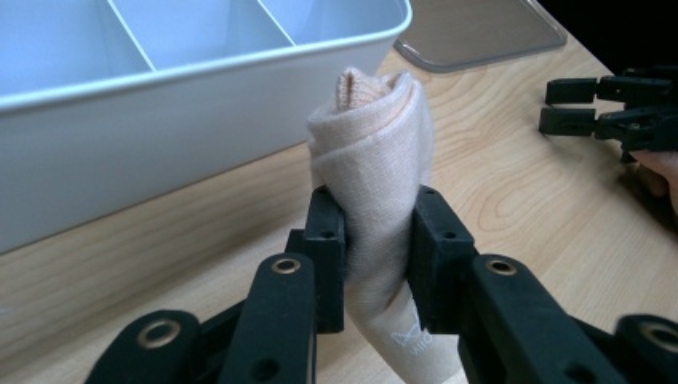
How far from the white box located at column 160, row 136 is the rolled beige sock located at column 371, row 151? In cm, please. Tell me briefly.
Around 7.7 centimetres, point to point.
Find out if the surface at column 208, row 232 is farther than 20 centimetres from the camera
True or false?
False.
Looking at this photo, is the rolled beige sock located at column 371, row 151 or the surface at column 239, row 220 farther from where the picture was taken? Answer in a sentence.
That would be the surface at column 239, row 220.
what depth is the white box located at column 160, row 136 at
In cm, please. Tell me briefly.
About 11.7 centimetres from the camera.
